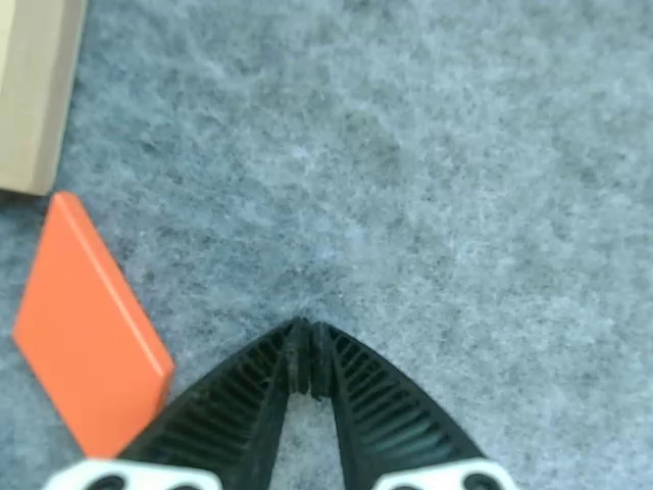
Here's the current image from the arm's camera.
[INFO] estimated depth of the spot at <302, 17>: 130 millimeters
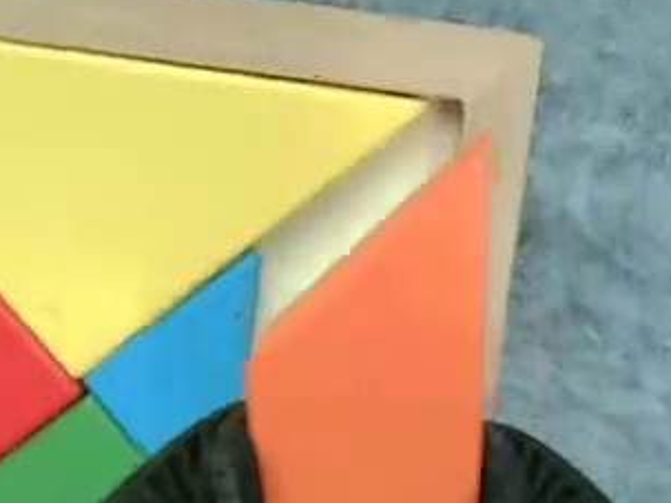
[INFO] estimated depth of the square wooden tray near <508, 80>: 138 millimeters
